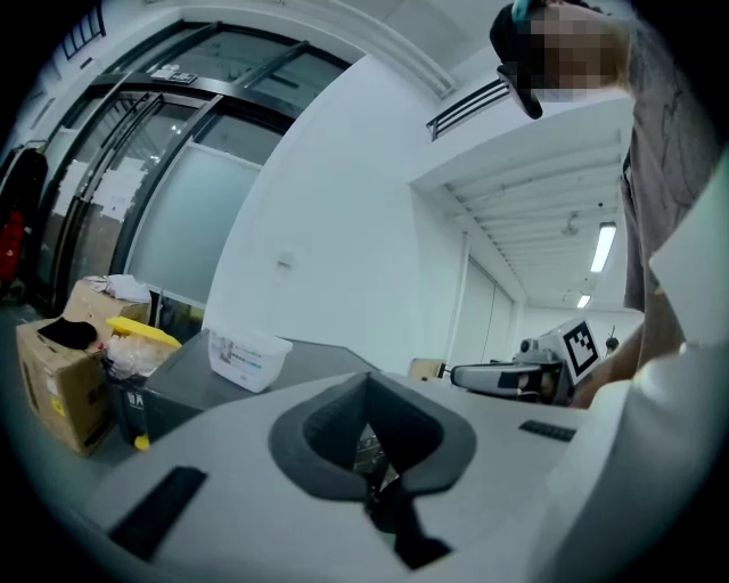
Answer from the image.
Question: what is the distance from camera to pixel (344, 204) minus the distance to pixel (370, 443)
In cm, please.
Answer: 89.6

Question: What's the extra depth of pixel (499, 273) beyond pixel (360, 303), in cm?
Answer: 175.3

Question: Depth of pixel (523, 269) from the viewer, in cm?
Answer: 286.8

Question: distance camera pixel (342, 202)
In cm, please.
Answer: 117.9

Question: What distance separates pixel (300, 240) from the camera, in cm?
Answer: 104.4

